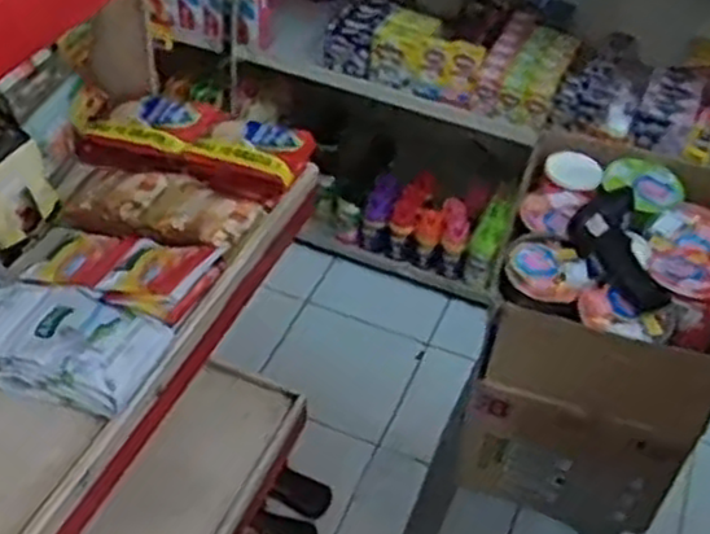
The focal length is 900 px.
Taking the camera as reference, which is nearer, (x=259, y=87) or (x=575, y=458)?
(x=575, y=458)

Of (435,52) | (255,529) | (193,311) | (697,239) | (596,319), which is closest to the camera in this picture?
(193,311)

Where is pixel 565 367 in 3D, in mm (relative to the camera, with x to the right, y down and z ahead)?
(240, 115, 1024)

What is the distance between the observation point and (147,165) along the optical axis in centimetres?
92.3

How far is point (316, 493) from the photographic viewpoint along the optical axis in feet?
5.625

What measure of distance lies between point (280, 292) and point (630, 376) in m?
1.167

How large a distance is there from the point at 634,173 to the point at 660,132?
21.37 inches

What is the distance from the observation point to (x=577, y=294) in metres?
1.008

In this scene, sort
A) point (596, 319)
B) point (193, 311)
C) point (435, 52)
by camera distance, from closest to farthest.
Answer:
point (193, 311) → point (596, 319) → point (435, 52)

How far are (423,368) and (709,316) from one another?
1.006 meters

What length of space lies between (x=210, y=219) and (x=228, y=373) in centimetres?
42.1

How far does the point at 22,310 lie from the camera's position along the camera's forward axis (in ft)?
2.420

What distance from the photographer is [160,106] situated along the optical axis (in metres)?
0.955

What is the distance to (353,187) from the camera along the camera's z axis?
2.028 meters

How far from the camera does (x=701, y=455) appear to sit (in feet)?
5.877

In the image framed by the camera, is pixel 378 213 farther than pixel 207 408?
Yes

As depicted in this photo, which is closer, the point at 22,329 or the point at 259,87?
the point at 22,329

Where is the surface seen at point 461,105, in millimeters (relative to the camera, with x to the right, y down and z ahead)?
(210, -317, 1766)

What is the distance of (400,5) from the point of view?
185.0 cm

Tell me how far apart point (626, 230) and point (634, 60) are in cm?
92.2

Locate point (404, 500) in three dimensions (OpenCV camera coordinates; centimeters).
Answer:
(9.7, 45.6, 175.1)

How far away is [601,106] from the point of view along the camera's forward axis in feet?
5.446

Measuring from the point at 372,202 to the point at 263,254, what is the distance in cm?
116.7
